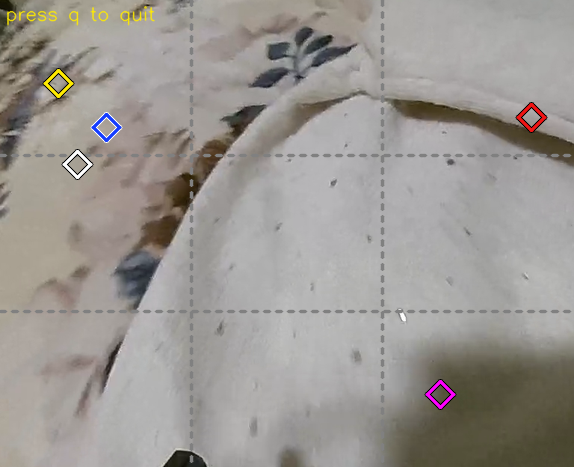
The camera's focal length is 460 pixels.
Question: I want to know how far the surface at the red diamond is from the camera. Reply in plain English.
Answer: Along the camera's viewing axis, the surface at the red diamond is 6.5 in out.

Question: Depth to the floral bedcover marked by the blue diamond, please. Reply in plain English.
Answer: The camera is separated from the floral bedcover marked by the blue diamond by 12.4 in.

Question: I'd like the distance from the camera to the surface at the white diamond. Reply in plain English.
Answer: The surface at the white diamond sits 12.1 in from the camera.

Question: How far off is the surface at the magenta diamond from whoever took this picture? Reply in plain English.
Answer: In camera coordinates, the surface at the magenta diamond has a depth of 5.4 in.

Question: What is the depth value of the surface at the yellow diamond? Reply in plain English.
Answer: Relative to the camera, the surface at the yellow diamond sits at a depth of 15.2 in.

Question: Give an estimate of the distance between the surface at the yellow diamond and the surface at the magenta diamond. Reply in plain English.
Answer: The surface at the yellow diamond and the surface at the magenta diamond are 16.6 in apart.

